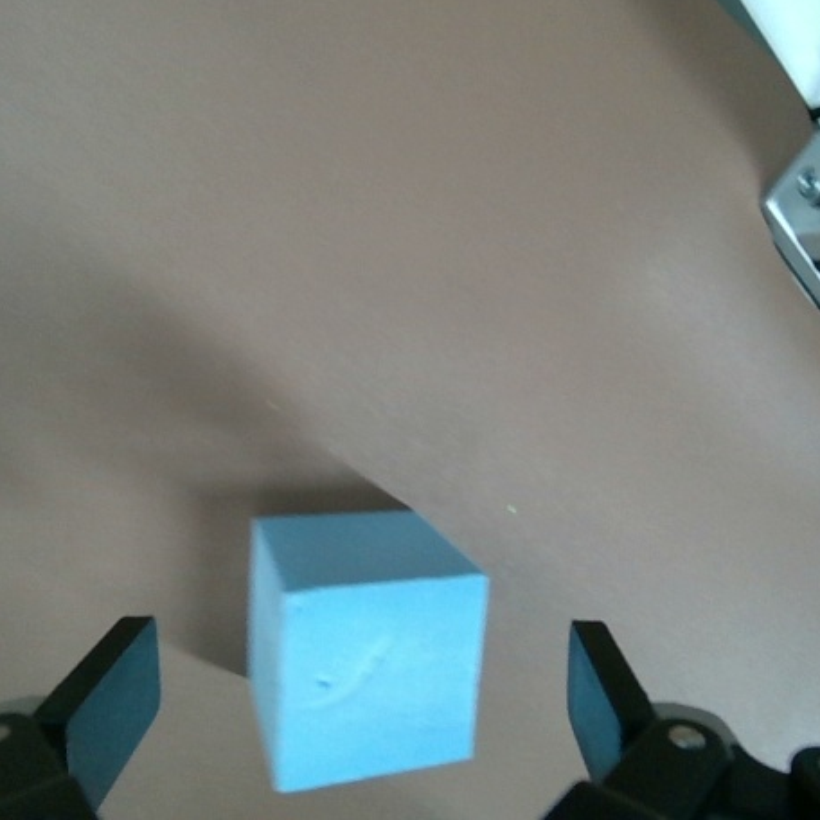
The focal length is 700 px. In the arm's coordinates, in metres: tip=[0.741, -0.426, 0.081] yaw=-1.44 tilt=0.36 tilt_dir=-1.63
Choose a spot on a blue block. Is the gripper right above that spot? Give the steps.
Blue block: pixel (367, 605)
Spot straight below the gripper: (334, 611)
Gap right in the image ≈ 0.009 m
Gap up in the image ≈ 0.001 m
Image right, in the arm's axes = (cos(yaw), sin(yaw)) = (cos(-1.44), sin(-1.44)) = (0.130, -0.991)
Image up, in the arm's axes = (-sin(yaw), cos(yaw)) = (0.991, 0.130)
Move = gap right * image right + gap up * image up = 0.009 * (0.130, -0.991) + 0.001 * (0.991, 0.130) = (0.002, -0.009) m
New position = tip + move = (0.741, -0.426) + (0.002, -0.009) = (0.743, -0.435) m
Distance to move = sqrt(0.002^2 + (-0.009)^2) = 0.009 m
Lined up (within 0.02 m)? 0.009 < 0.02, so yes
